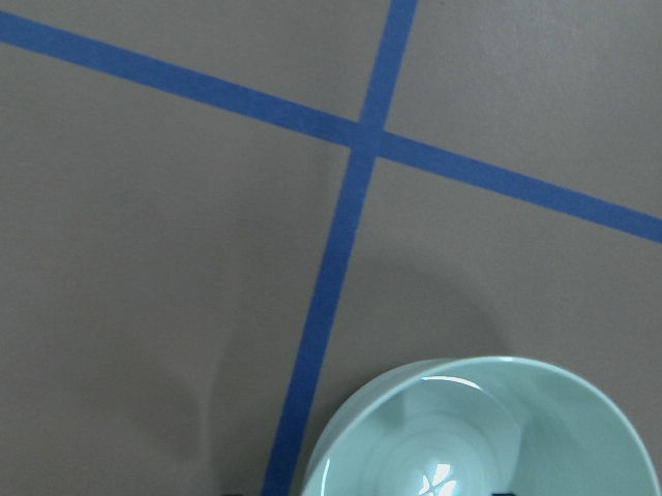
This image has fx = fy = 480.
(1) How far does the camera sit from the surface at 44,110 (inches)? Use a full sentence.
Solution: The camera sees the surface at 44,110 at a depth of 6.2 in.
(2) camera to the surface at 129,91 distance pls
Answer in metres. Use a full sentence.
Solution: Relative to the camera, the surface at 129,91 sits at a depth of 0.163 m.
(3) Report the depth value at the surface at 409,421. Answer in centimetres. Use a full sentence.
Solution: In this image, the depth of the surface at 409,421 is roughly 17.7 cm.
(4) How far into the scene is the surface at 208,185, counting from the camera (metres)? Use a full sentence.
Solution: Along the camera's viewing axis, the surface at 208,185 is 0.168 m out.
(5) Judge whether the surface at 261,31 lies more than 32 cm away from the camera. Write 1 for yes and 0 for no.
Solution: 0
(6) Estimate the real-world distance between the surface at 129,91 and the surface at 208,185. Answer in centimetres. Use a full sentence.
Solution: Measured point to point, the surface at 129,91 and the surface at 208,185 are 4.1 cm apart.
